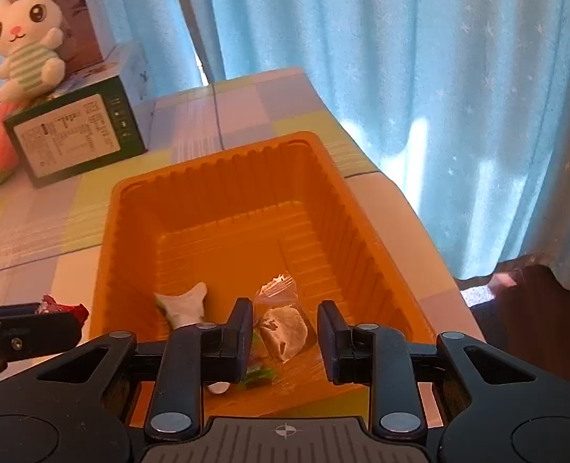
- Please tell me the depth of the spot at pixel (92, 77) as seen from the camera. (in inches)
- approximately 19.1 inches
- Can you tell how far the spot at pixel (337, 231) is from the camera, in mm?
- approximately 323 millimeters
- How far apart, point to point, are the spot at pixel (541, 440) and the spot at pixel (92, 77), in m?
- approximately 0.597 meters
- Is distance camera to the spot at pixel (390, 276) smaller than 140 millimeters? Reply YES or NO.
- NO
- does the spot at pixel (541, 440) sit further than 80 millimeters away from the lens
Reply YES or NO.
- NO
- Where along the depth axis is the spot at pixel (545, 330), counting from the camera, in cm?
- approximately 99.9 centimeters
